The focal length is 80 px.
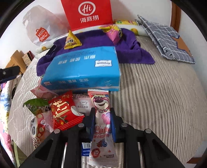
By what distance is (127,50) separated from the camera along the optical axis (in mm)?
167

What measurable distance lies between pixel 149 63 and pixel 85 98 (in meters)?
0.189

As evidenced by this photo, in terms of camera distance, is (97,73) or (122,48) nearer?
(97,73)

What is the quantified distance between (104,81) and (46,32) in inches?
18.06

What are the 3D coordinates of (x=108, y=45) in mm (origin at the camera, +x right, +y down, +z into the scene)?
(22, -152, 243)

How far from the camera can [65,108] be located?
0.109m

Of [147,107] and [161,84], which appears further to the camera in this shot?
[161,84]

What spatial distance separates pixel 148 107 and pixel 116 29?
0.254m

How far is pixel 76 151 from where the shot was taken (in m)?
0.042

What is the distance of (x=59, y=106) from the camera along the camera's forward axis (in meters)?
0.111

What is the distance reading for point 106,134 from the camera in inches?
3.36

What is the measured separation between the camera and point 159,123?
0.364 ft

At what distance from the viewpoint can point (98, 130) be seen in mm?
89

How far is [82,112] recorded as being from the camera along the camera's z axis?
12.4cm

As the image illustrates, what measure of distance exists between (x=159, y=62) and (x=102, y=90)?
7.87 inches

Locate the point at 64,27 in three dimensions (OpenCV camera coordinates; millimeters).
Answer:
(-215, -355, 311)
